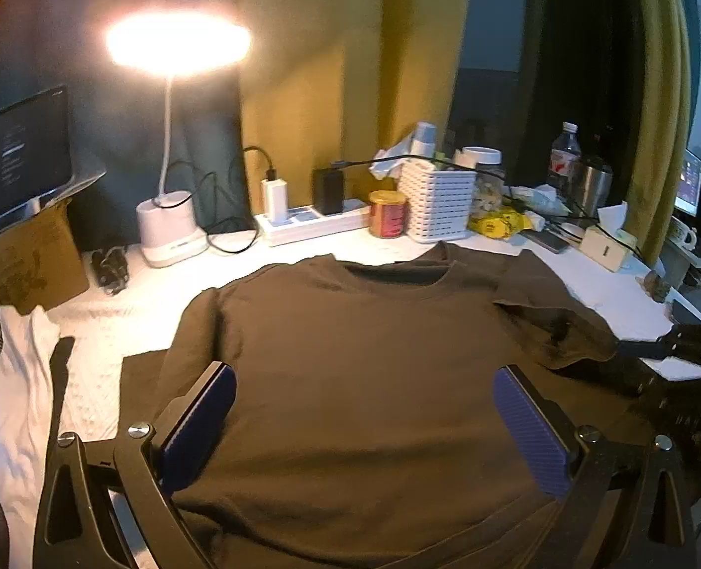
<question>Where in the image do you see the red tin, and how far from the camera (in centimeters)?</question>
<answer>[389, 206], 43.9 cm</answer>
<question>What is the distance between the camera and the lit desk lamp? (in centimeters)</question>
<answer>38.1</answer>
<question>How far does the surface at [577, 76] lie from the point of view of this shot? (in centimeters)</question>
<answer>63.6</answer>
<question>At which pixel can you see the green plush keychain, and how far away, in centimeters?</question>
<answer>not visible</answer>
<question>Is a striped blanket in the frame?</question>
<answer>no</answer>
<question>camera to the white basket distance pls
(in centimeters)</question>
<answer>42.1</answer>
